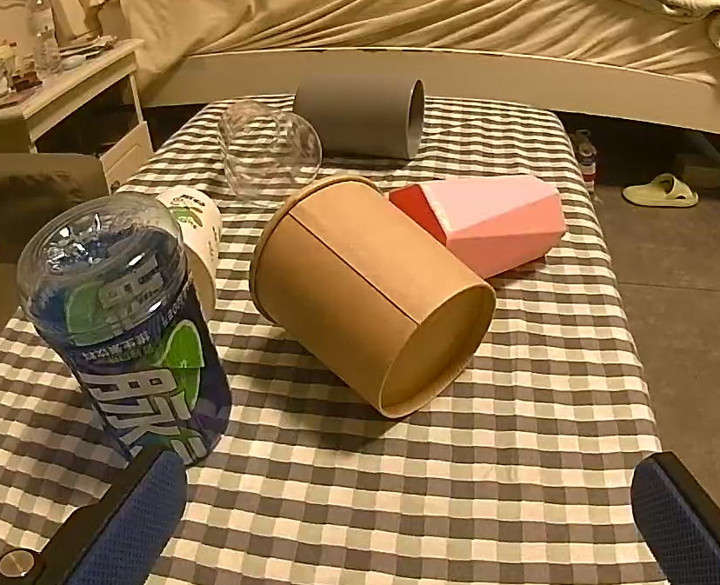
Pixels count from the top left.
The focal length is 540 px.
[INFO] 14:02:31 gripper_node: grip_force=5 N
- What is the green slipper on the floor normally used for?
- It is worn on the foot, usually indoors.
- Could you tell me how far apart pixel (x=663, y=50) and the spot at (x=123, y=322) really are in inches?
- Approximately 53.8 in.
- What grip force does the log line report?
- The log line reports a grip force of 5 N.
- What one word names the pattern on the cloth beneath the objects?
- Checked
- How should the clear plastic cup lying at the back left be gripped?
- Grip it gently, because thin plastic can easily bend or crack.
